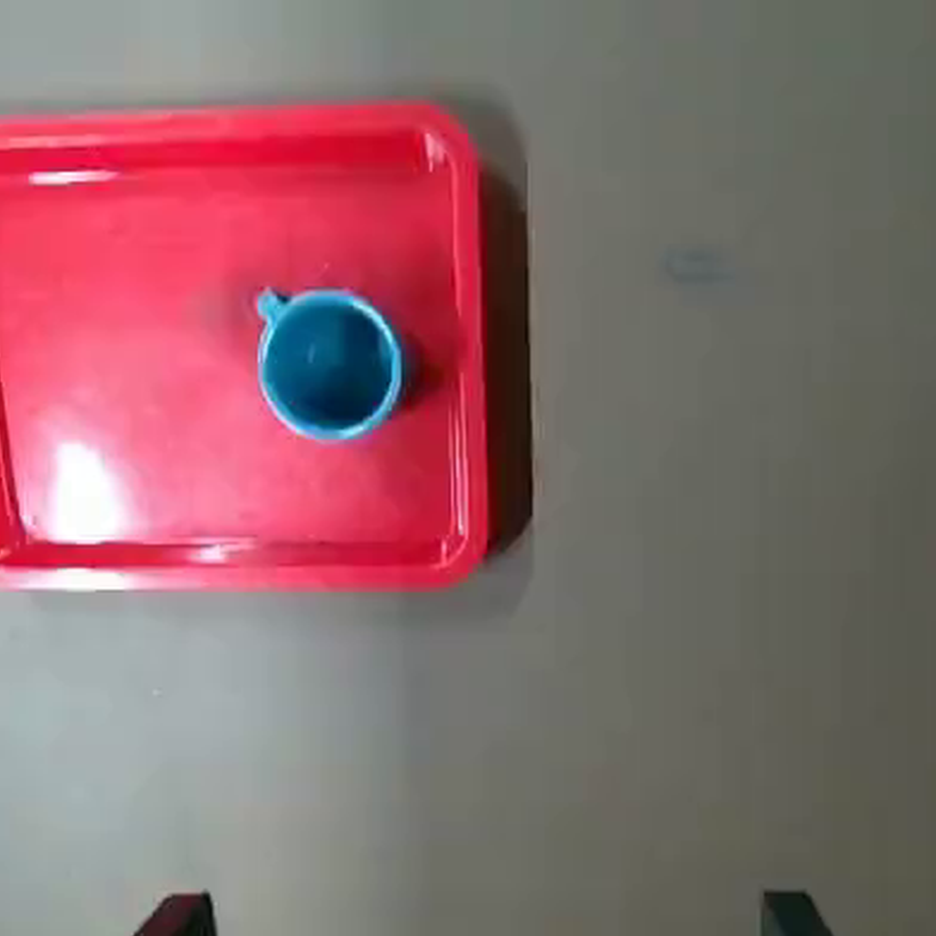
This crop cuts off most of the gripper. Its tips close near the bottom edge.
Measured against the claw, the blue cup lies left.
Measured along the approach axis, the fingertips are short of the blue cup by 0.397 metres.
